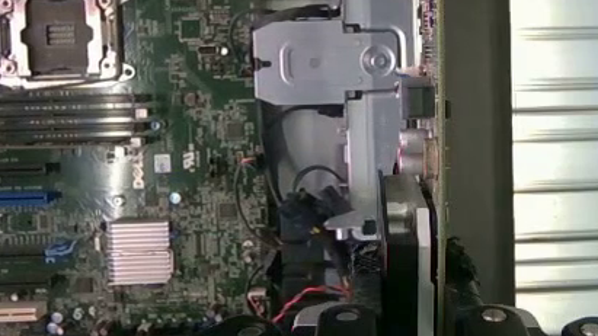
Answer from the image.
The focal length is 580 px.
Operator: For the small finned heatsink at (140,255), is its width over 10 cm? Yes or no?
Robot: No
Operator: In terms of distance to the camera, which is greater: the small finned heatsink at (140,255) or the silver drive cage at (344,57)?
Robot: The farther one is the small finned heatsink.
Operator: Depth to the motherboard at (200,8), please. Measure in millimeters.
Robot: Estimated at 413 mm.
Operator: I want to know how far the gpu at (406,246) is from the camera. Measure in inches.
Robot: Approximately 5.2 in.
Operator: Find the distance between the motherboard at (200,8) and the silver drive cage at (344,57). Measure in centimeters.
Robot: Approximately 14.0 cm.
